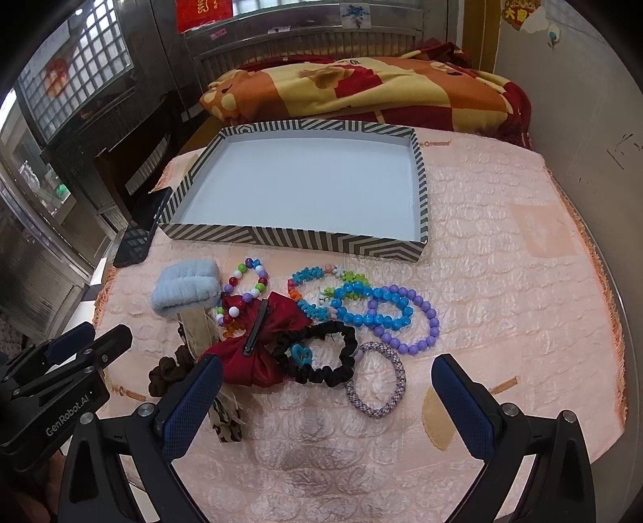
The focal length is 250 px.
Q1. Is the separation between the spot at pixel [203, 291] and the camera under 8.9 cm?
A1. No

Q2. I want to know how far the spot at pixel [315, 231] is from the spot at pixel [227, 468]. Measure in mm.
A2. Straight-line distance, the spot at pixel [315, 231] to the spot at pixel [227, 468]: 234 mm.

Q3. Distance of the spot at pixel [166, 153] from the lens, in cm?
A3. The distance from the camera to the spot at pixel [166, 153] is 53.3 cm.

